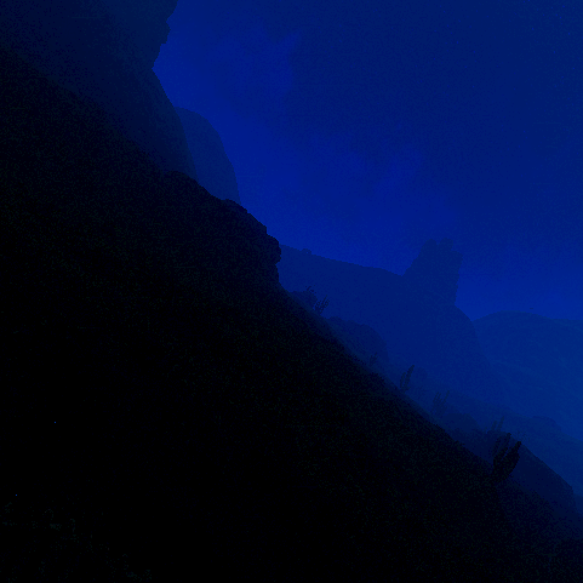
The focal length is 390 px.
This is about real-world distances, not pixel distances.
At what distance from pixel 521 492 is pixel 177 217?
114 ft

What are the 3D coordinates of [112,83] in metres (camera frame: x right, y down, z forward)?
(-21.27, -24.71, 43.16)

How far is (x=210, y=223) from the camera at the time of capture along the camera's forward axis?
3455 centimetres

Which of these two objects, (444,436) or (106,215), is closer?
(106,215)

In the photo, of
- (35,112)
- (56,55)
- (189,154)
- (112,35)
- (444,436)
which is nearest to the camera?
(35,112)

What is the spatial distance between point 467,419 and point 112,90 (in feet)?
243

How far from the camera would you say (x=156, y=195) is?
89.9 feet

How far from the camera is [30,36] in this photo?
110ft

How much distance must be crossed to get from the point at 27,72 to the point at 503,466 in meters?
36.8

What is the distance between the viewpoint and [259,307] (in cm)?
2668

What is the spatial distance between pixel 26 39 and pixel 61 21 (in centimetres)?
842

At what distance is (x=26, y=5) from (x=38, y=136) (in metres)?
26.3

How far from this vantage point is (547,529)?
102ft

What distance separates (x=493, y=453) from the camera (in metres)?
36.4

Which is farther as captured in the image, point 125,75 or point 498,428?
point 498,428

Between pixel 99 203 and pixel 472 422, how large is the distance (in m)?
71.0

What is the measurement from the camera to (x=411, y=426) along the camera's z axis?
24.7 meters

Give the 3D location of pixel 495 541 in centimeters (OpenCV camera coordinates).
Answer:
(842, 1030, 1744)

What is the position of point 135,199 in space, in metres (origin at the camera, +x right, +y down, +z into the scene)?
(-10.66, -6.30, 25.48)

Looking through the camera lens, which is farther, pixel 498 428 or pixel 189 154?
pixel 189 154

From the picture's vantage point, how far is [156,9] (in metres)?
57.1

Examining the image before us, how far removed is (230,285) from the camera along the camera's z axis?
91.4 feet

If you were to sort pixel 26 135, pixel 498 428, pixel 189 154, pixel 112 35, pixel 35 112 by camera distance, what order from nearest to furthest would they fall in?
pixel 26 135 → pixel 35 112 → pixel 112 35 → pixel 498 428 → pixel 189 154
